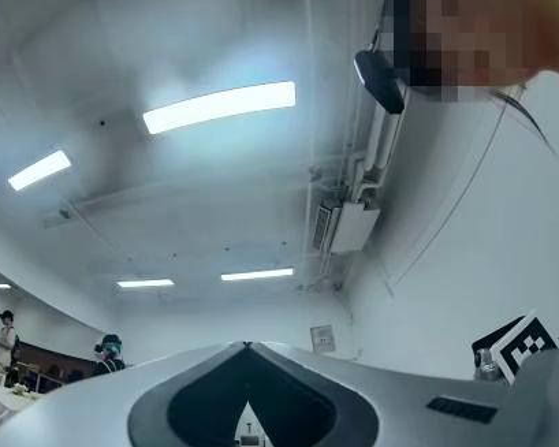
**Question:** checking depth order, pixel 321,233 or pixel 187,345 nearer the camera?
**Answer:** That would be pixel 321,233.

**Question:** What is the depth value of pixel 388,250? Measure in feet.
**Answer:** Estimated at 9.2 feet.

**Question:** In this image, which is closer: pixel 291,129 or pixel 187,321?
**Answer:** The closer one is pixel 291,129.

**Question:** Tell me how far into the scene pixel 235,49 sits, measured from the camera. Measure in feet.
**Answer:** Looks like 5.8 feet.

